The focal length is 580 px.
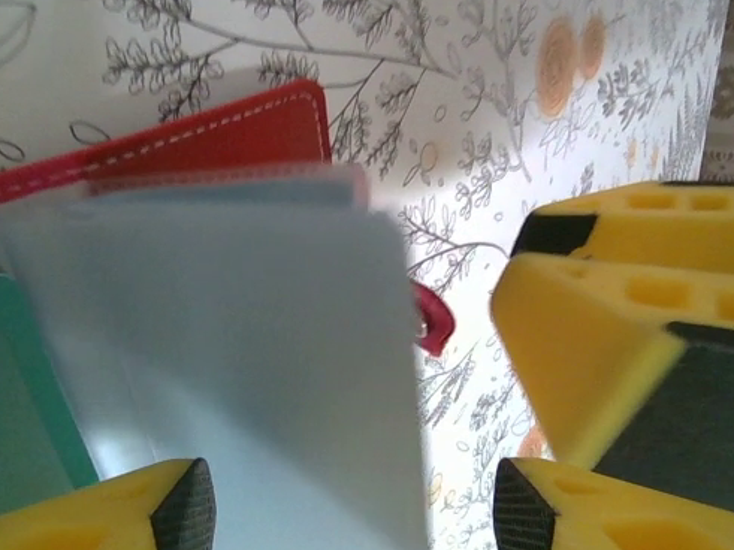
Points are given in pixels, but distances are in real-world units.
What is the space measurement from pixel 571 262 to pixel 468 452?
6.45 inches

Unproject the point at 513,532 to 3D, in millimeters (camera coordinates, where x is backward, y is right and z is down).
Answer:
(-87, 22, 38)

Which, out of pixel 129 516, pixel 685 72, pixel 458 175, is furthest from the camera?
pixel 685 72

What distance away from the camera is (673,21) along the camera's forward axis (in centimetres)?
36.3

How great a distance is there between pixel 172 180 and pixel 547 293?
0.239ft

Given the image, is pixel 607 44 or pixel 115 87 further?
pixel 607 44

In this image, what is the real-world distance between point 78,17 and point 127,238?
0.122ft

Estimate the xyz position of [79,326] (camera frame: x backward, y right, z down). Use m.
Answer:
(-0.097, -0.049, 0.009)

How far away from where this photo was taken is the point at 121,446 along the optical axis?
0.108 m

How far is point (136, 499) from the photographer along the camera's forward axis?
7.5 centimetres

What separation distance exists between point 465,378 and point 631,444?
0.456 ft

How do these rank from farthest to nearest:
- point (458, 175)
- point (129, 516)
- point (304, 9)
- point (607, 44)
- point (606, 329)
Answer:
point (607, 44) → point (458, 175) → point (304, 9) → point (606, 329) → point (129, 516)

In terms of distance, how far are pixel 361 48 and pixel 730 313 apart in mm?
100

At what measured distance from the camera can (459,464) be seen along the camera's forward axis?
0.824 feet

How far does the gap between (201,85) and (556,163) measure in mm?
193

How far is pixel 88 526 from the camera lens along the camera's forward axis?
69 mm

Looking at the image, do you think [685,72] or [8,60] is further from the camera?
[685,72]

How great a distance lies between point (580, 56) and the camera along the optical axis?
0.259 m

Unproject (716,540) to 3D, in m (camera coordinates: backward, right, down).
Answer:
(-0.066, 0.039, 0.029)

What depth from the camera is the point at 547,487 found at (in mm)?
78

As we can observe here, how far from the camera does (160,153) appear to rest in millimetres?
106

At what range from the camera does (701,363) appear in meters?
0.087

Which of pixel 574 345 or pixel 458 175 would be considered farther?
pixel 458 175
